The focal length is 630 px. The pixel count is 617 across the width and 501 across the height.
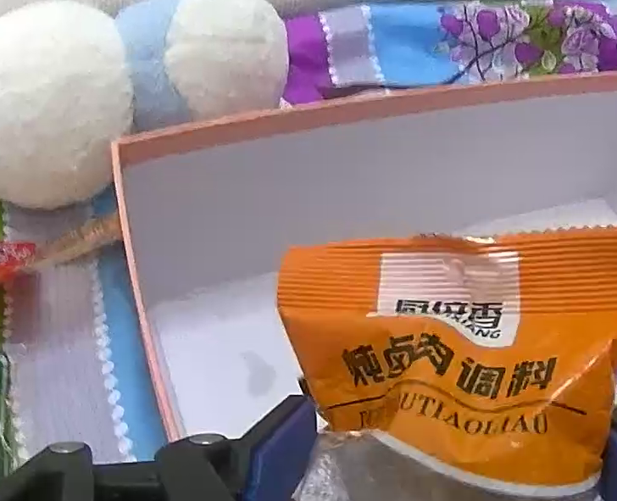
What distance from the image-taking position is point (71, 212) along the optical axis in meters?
0.396

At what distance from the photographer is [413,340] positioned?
130 mm

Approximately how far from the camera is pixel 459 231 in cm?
40.2

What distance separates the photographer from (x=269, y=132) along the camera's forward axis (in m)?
0.295

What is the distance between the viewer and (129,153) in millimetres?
273

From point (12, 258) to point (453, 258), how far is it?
312mm

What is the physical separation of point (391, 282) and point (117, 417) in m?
0.219

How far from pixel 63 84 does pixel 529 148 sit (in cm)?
28.2

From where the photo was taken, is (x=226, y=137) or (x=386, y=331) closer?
(x=386, y=331)

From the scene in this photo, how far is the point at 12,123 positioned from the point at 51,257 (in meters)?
0.081

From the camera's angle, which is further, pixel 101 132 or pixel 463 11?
pixel 463 11

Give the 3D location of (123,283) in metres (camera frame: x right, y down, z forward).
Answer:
(-0.109, 0.018, 0.360)

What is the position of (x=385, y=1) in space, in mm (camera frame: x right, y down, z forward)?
(60, -219, 527)

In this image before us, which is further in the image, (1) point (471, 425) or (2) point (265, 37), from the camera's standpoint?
(2) point (265, 37)

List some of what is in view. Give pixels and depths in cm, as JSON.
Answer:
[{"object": "blue-and-white plush toy", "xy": [44, 102], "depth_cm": 34.1}]

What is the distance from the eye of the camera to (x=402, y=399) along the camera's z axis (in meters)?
0.127

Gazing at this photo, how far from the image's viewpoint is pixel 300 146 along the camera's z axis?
0.307 meters

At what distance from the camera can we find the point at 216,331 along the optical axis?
34.7 centimetres
